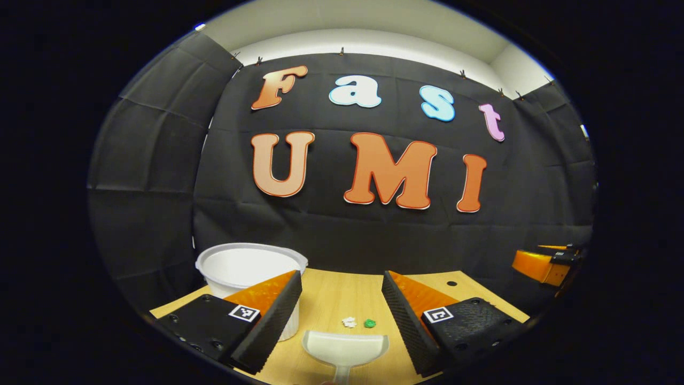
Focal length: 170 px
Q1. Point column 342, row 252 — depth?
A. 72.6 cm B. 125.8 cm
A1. A

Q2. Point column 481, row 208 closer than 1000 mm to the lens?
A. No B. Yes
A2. B

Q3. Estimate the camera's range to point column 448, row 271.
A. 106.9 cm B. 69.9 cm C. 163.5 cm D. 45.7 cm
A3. B

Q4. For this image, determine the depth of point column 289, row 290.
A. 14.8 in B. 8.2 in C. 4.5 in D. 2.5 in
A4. C

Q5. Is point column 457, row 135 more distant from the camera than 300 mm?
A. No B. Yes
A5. B

